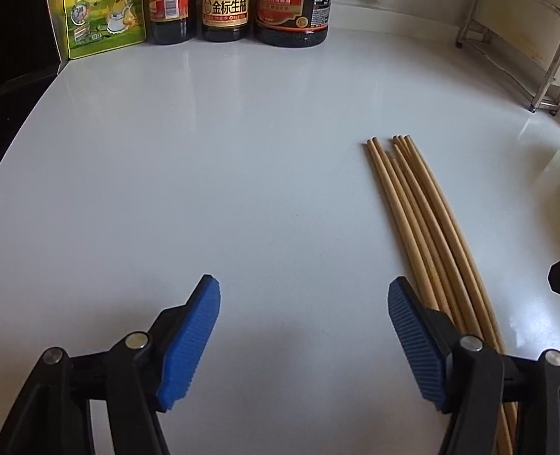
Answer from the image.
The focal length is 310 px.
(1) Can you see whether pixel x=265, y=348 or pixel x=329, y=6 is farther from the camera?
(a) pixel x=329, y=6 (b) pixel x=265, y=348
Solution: (a)
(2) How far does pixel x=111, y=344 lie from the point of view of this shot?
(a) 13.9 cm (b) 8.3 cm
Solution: (a)
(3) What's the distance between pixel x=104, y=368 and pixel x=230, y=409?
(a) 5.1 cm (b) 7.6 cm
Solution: (b)
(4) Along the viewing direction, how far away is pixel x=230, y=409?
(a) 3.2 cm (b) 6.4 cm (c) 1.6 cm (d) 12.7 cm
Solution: (d)
